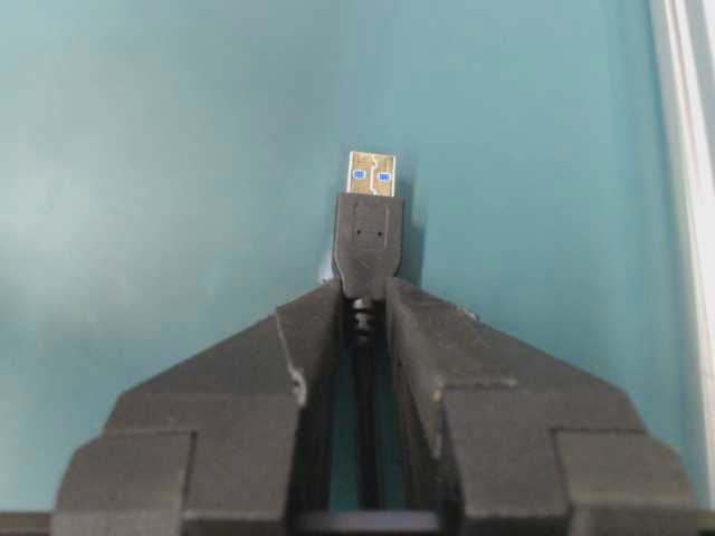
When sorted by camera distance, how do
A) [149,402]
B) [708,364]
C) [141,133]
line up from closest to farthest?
1. [149,402]
2. [708,364]
3. [141,133]

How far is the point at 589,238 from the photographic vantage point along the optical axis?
0.162 meters

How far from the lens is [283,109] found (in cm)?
17.6

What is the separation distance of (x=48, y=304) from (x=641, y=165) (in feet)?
0.450

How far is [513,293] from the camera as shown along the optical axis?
15.7cm

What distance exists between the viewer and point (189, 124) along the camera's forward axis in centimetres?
17.5

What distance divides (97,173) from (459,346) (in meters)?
0.108

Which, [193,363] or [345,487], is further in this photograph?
[345,487]

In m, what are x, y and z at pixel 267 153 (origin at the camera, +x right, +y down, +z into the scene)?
(-0.020, -0.029, 0.171)

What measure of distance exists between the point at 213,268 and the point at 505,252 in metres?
0.064

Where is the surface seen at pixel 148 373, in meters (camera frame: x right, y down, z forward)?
(-0.043, 0.020, 0.152)

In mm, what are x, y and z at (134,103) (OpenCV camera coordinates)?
(-53, -43, 177)

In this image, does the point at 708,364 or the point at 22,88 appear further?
the point at 22,88

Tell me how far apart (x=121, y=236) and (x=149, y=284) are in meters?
0.014

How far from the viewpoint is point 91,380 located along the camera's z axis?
0.149 meters

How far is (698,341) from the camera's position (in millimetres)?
154

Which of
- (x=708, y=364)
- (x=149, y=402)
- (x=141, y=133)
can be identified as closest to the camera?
(x=149, y=402)

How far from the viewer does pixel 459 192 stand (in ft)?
0.547

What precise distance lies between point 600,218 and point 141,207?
0.342 ft

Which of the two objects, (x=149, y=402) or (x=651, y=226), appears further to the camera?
(x=651, y=226)

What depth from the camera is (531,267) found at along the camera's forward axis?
16.0cm

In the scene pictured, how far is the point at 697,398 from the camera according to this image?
0.150m
